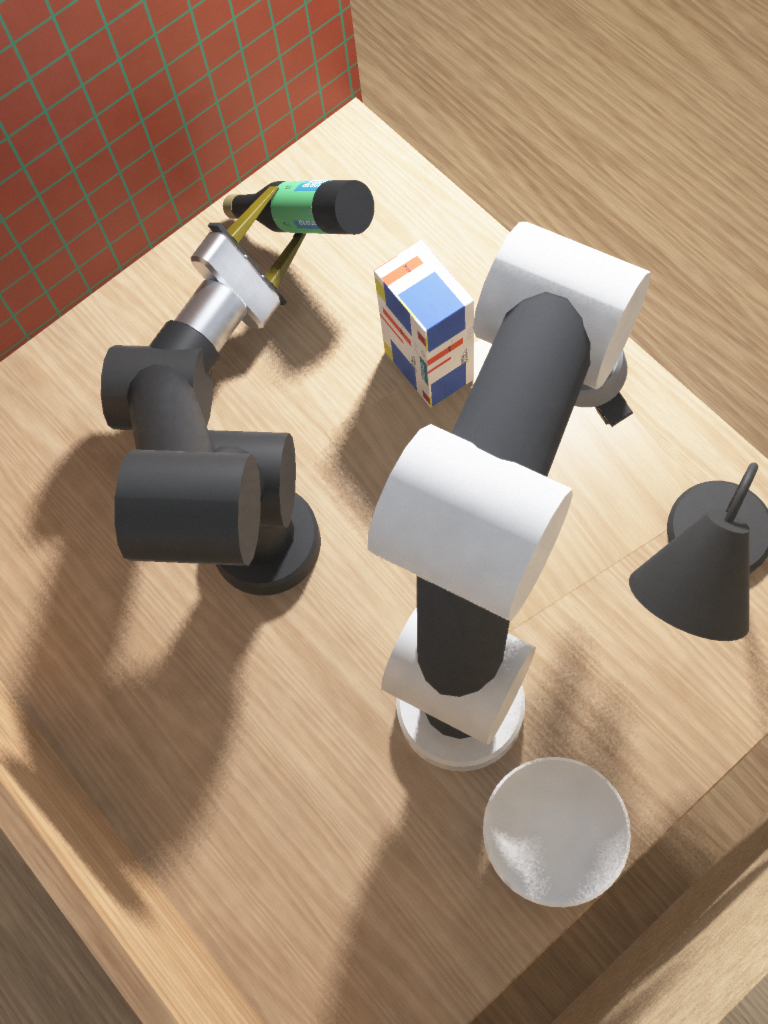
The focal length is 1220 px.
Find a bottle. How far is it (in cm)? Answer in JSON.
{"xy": [310, 207], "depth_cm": 138.8}
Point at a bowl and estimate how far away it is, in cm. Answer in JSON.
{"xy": [556, 832], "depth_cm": 125.2}
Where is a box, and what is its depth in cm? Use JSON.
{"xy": [426, 323], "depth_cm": 128.7}
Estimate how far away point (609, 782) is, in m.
1.219
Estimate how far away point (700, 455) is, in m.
1.401
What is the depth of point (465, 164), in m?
2.415
